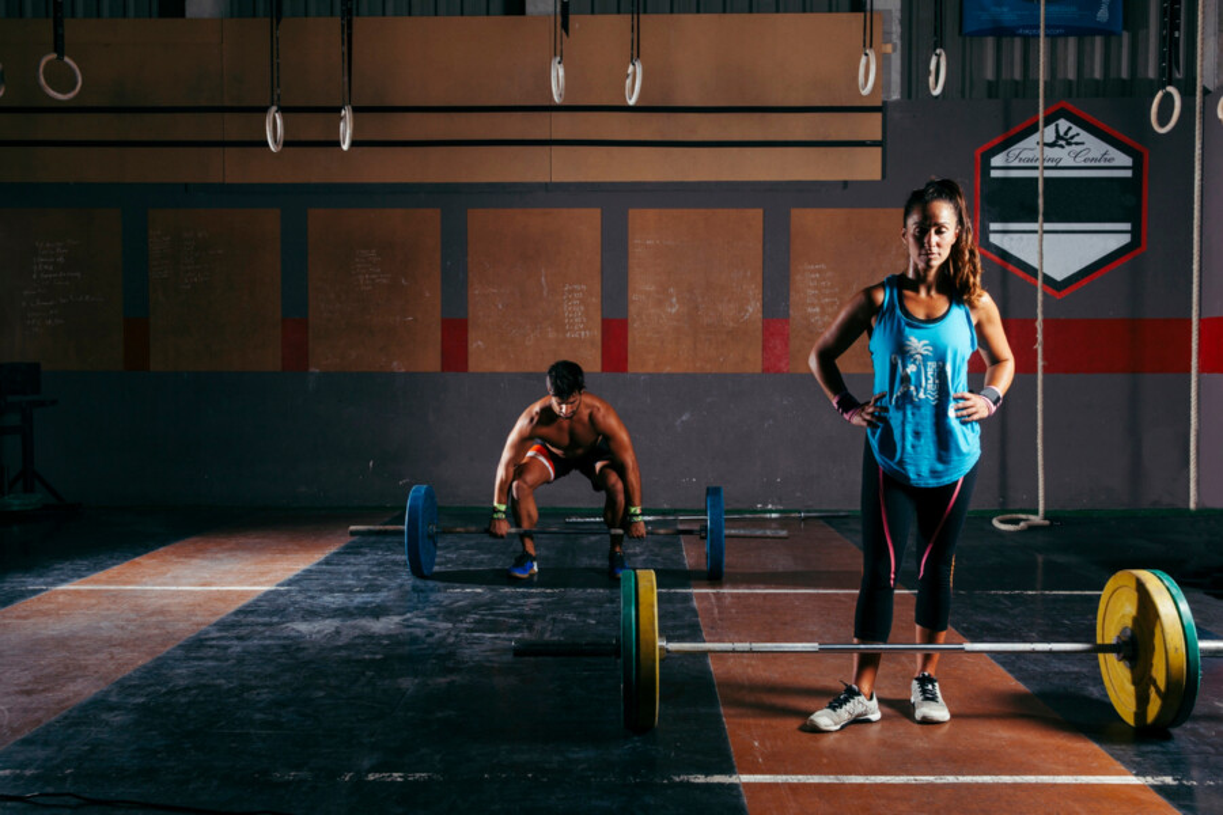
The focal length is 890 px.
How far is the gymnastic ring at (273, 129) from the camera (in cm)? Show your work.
Endpoints: (273, 105), (277, 152)
Physical size ≈ 25.9 cm
Size in pixels = √((277 − 273)² + (152 − 105)²) = 47 px
Depth = focal length × physical size / size in pixels = 890 × 25.9 / 47 = 490.4 cm
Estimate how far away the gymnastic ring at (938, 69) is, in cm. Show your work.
Endpoints: (938, 47), (936, 97)
Physical size ≈ 24.7 cm
Size in pixels = √((938 − 936)² + (97 − 47)²) = 50 px
Depth = focal length × physical size / size in pixels = 890 × 24.7 / 50 = 439.7 cm
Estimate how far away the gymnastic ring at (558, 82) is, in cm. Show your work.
Endpoints: (558, 56), (557, 104)
Physical size ≈ 24.2 cm
Size in pixels = √((558 − 557)² + (104 − 56)²) = 48 px
Depth = focal length × physical size / size in pixels = 890 × 24.2 / 48 = 448.7 cm
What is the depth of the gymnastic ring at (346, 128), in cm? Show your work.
Endpoints: (347, 105), (345, 151)
Physical size ≈ 24.4 cm
Size in pixels = √((347 − 345)² + (151 − 105)²) = 46 px
Depth = focal length × physical size / size in pixels = 890 × 24.4 / 46 = 472.1 cm
